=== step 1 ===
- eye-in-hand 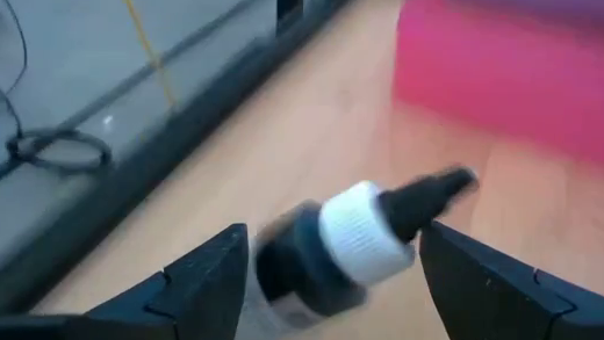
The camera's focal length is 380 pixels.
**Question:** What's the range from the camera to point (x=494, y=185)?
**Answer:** ~20.9 centimetres

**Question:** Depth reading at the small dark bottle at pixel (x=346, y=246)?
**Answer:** ~9.1 centimetres

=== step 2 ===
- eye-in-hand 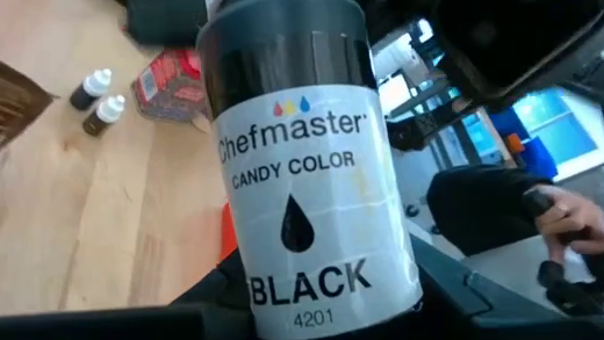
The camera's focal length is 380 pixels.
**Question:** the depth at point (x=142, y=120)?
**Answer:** ~38.0 centimetres

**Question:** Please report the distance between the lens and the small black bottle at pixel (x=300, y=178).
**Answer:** ~5.7 centimetres

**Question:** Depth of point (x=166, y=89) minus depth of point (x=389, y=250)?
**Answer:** ~30.5 centimetres

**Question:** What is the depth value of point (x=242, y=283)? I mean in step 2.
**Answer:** ~6.9 centimetres

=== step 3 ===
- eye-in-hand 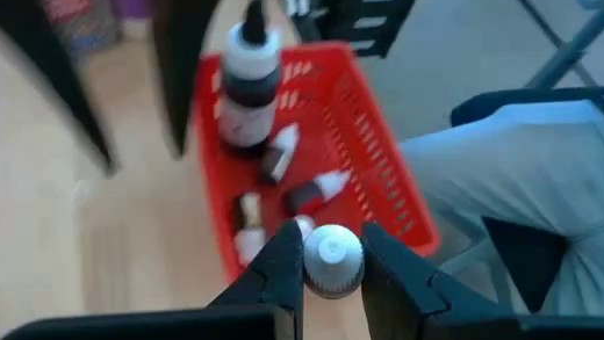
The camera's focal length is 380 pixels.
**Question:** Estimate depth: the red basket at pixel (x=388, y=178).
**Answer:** ~22.9 centimetres

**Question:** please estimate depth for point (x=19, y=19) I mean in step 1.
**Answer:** ~198.1 centimetres

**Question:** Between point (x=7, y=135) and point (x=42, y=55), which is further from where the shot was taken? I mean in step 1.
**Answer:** Point (x=42, y=55)

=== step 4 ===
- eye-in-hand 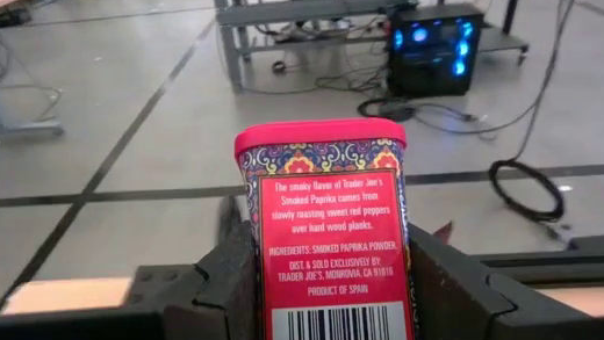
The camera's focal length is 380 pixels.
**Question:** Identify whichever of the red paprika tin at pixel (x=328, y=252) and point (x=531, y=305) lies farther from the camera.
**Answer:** The red paprika tin at pixel (x=328, y=252)

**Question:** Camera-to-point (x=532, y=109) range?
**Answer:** ~206.7 centimetres

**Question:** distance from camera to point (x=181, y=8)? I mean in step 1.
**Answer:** ~213.0 centimetres

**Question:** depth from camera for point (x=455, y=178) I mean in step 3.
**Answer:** ~63.7 centimetres

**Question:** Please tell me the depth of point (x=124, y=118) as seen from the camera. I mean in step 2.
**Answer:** ~36.3 centimetres

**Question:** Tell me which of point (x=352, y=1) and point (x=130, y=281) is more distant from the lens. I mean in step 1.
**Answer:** Point (x=352, y=1)

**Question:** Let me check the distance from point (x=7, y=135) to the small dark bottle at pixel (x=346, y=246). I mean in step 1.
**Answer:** ~173.7 centimetres

